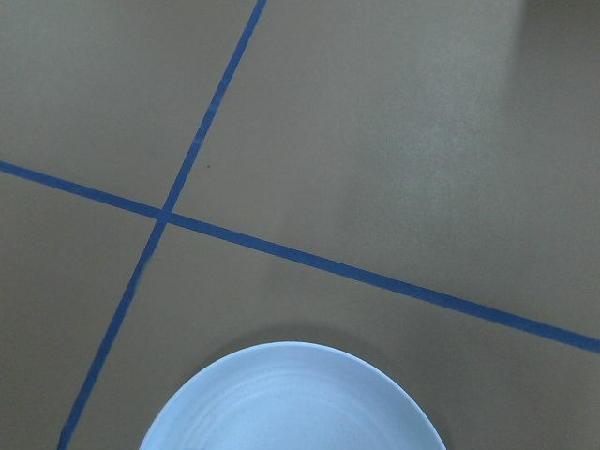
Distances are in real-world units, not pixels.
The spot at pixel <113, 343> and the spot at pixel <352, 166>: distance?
25.1 cm
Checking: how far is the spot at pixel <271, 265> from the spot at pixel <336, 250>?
5.6 cm
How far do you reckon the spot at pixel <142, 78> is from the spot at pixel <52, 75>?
10.2 cm
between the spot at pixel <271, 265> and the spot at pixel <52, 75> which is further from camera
the spot at pixel <52, 75>
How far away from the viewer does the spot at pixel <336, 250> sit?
36.1 cm
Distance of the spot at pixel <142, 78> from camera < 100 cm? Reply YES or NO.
YES
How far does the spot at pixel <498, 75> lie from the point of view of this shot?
39.1 cm
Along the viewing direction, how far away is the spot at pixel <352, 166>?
38.1 cm
